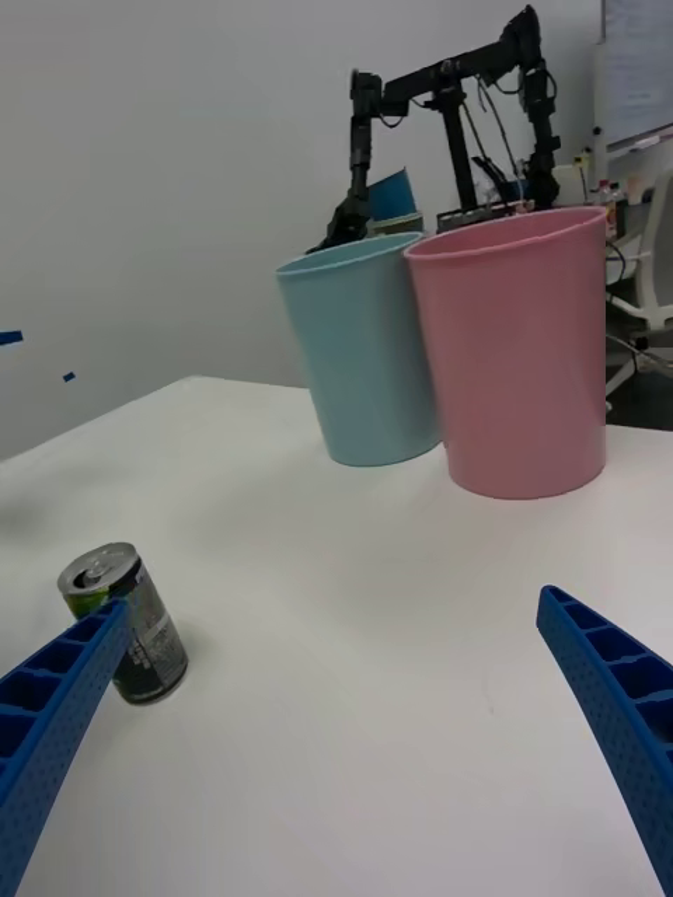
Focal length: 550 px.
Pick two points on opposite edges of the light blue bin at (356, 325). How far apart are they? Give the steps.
Real span ≈ 26.4 cm
Edges: (346, 246), (400, 460)
Span in pixels = √((400 − 346)² + (460 − 246)²) = 221 px
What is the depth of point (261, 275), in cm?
188.1
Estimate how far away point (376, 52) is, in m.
2.101
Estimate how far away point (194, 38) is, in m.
1.609
